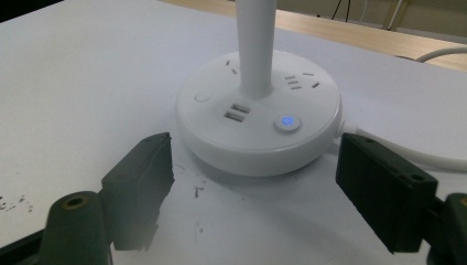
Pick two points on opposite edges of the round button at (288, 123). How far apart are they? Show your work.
Real size ≈ 1.5 cm
Endpoints: (274, 123), (300, 123)
Apparent size = 300 - 274 = 26 px
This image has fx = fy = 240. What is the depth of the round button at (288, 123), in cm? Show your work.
Distance from the camera = focal length · real size / apparent size = 240 · 1.5 / 26 = 13.8 cm
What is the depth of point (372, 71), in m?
0.225
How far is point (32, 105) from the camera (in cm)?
22.6
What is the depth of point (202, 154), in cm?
15.0
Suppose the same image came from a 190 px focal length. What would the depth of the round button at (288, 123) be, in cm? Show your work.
Distance from the camera = focal length · real size / apparent size = 190 · 1.5 / 26 = 11.0 cm
